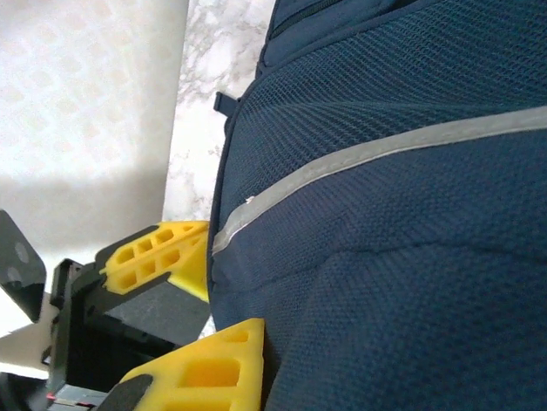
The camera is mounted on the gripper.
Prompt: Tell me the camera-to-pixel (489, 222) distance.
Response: 51 millimeters

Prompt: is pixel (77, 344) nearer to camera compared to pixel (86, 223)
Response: yes

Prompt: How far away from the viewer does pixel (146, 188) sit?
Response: 663 millimeters

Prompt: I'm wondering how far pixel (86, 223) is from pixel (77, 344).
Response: 506 millimeters

